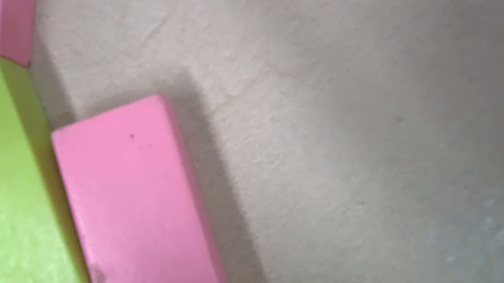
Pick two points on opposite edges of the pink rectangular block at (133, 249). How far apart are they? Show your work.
True size ~ 3.0 cm
Edge pixels: (87, 263), (209, 227)
Size in pixels = sqrt((209 - 87)**2 + (263 - 227)**2) = 127 px
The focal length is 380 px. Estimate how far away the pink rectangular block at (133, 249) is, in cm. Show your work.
Depth = focal length * true size / size in pixels = 380 * 3.0 / 127 = 9.0 cm
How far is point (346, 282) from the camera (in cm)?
10.0
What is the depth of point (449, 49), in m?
0.101
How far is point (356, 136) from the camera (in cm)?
10.1
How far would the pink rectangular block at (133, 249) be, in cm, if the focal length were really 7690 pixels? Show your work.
Depth = focal length * true size / size in pixels = 7690 * 3.0 / 127 = 181.7 cm
